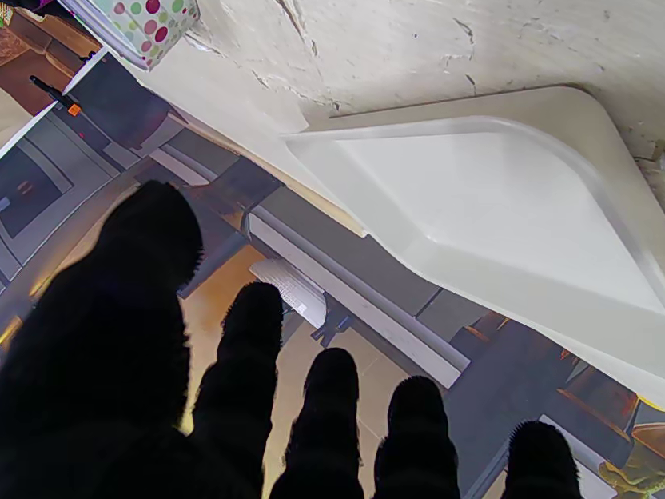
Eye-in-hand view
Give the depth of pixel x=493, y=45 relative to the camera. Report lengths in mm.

198

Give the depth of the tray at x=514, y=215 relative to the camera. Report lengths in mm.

303

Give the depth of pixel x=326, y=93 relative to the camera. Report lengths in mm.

365

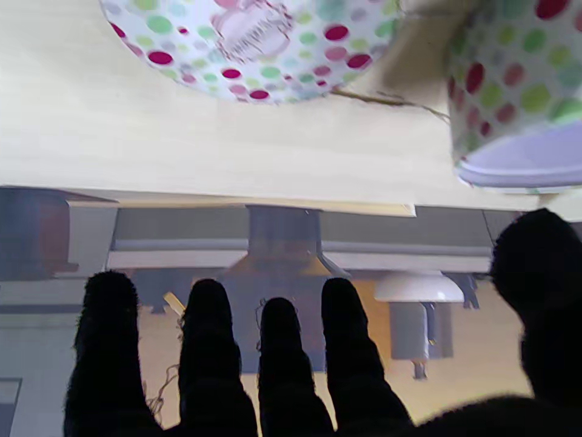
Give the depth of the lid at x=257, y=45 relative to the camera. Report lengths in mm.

165

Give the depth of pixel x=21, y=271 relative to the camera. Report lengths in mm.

479

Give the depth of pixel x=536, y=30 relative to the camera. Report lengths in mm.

132

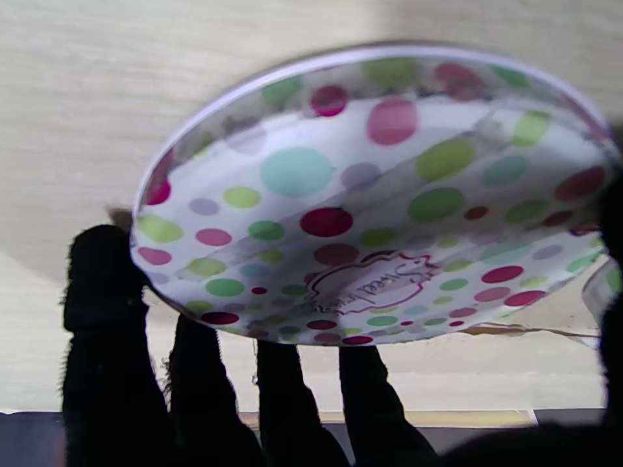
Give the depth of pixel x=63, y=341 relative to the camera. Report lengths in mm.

200

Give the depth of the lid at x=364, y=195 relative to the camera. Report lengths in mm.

63

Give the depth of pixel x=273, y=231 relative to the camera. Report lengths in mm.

70

